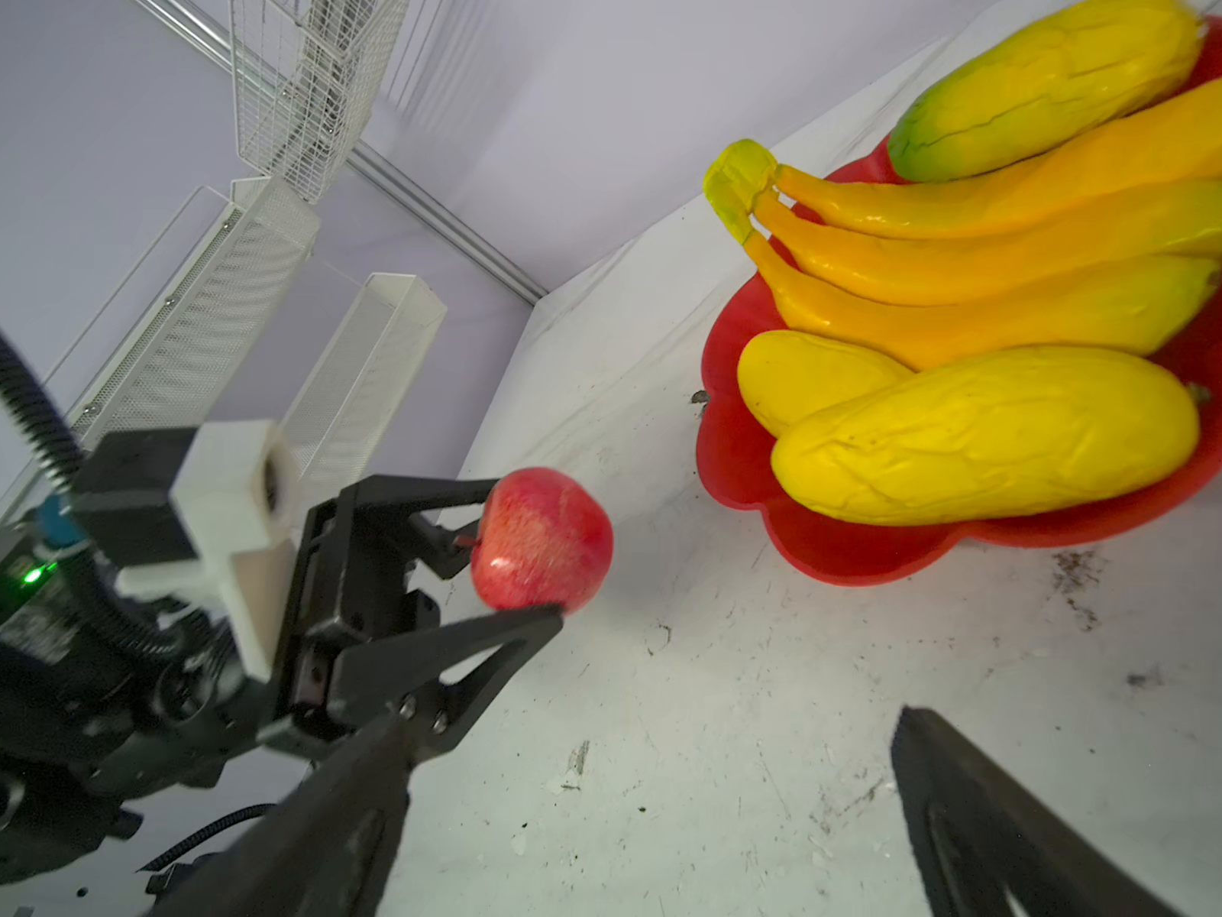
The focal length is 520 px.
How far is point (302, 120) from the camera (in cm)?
65.2
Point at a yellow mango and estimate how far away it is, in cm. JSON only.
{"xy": [1025, 431], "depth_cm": 14.8}
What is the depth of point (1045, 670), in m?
0.18
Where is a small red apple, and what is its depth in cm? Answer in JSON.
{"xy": [546, 539], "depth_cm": 20.0}
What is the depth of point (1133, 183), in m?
0.17
